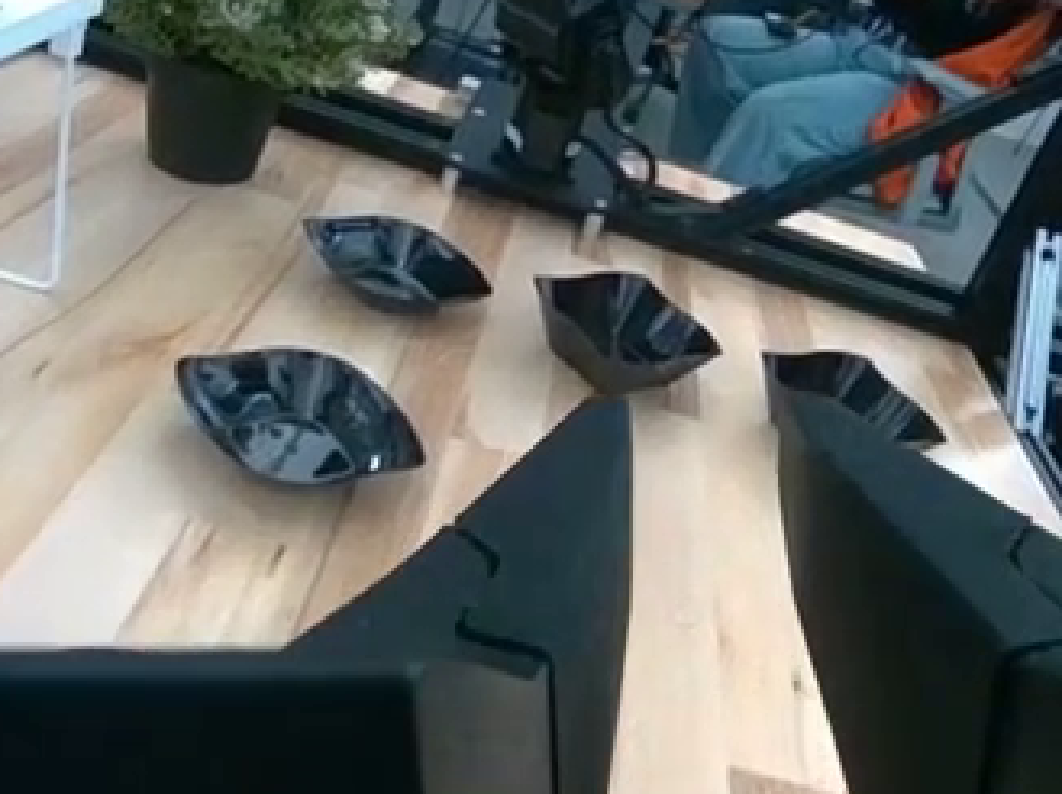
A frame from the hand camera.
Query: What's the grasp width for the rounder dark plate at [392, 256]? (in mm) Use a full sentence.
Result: In reality, the rounder dark plate at [392, 256] is 83 millimetres wide.
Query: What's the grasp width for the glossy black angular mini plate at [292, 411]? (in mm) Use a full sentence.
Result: In reality, the glossy black angular mini plate at [292, 411] is 86 millimetres wide.
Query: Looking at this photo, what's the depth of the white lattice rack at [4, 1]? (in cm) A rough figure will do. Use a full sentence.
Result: The white lattice rack at [4, 1] sits 40 centimetres from the camera.
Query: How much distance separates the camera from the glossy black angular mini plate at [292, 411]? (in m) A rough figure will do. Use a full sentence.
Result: The estimated depth of the glossy black angular mini plate at [292, 411] from the camera is 0.45 metres.
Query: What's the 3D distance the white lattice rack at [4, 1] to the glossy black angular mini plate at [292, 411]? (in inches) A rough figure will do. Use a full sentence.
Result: The distance separating the white lattice rack at [4, 1] and the glossy black angular mini plate at [292, 411] is roughly 8 inches.
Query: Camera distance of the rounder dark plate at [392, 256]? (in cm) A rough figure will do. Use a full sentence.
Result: In this image, the depth of the rounder dark plate at [392, 256] is roughly 59 centimetres.
